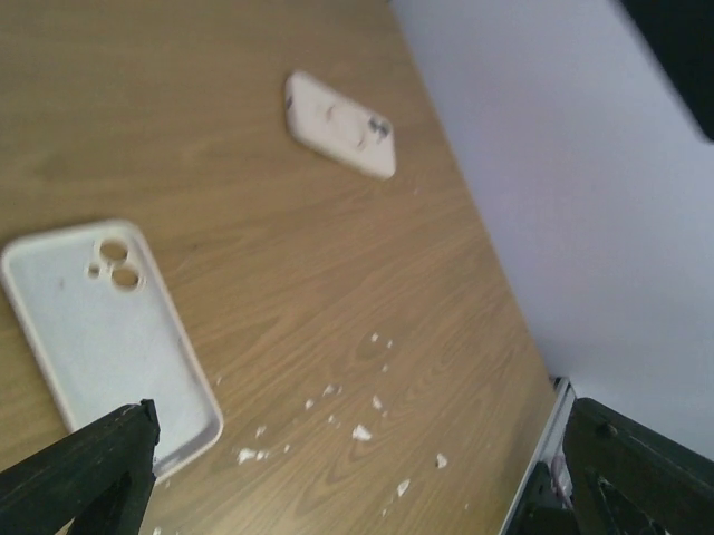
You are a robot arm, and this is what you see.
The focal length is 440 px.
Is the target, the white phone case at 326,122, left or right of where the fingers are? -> Easy: left.
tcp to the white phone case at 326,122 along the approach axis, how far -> The white phone case at 326,122 is 39.9 cm ahead.
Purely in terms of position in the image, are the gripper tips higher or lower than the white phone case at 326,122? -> In the image, the gripper tips appear lower than the white phone case at 326,122.
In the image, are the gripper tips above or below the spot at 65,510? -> The gripper tips appear above the spot at 65,510 in the image.
